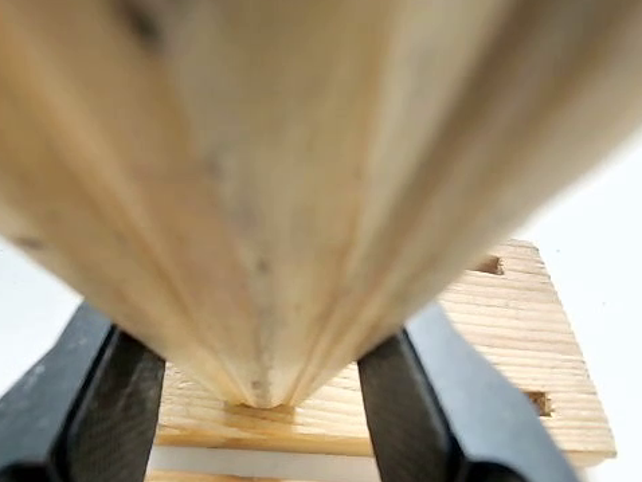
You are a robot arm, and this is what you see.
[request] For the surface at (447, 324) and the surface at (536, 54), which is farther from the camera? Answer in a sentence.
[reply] I think the surface at (447, 324).
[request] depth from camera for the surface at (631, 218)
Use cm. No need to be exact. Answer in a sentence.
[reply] The camera is 34 centimeters from the surface at (631, 218).
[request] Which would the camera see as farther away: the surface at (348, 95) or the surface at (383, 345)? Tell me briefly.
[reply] The surface at (383, 345).
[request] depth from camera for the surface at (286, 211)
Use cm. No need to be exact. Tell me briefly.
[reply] About 4 centimeters from the camera.
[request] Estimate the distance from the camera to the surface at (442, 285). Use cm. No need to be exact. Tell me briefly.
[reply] Approximately 6 centimeters.
